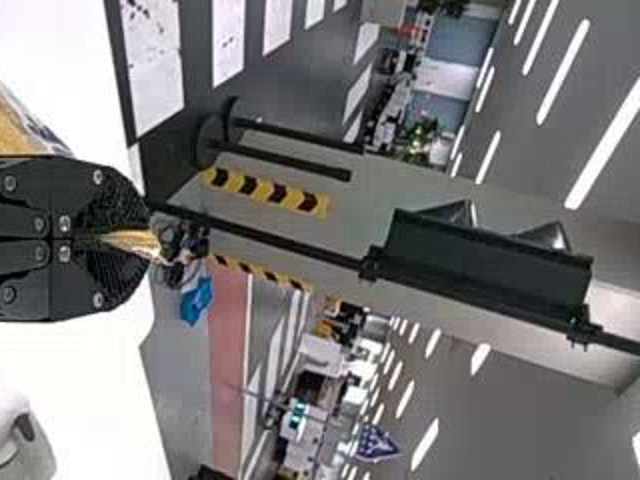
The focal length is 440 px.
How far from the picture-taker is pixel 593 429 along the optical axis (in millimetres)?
2913

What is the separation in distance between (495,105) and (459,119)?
14.639 ft

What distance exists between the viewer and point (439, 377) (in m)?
7.22

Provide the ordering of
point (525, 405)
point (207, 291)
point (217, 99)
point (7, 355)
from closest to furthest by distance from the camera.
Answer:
1. point (7, 355)
2. point (217, 99)
3. point (207, 291)
4. point (525, 405)

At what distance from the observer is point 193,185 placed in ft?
8.33

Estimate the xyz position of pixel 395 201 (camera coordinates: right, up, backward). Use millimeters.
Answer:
(451, 239, -2697)

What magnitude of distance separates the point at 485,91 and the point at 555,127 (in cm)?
673.9

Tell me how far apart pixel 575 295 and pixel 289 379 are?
848.2 centimetres

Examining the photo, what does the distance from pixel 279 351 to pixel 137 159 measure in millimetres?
5925

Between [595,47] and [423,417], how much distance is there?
227.27 inches

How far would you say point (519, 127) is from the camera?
6.98 meters

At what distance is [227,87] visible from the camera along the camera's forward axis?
2619 millimetres

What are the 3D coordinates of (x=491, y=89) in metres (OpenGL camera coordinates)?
(4.003, 3.569, -10.513)

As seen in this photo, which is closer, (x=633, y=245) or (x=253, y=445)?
(x=633, y=245)

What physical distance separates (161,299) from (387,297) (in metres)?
1.38

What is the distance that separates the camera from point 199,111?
2359mm

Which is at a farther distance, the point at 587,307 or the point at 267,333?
the point at 267,333

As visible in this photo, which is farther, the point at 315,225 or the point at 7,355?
the point at 315,225

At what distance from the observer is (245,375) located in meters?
5.34

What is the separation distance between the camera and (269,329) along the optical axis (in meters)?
5.98

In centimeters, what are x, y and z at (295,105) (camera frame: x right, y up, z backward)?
(-24.6, 128.7, -411.9)

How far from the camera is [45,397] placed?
2.036 feet

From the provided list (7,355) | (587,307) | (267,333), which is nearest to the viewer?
(7,355)
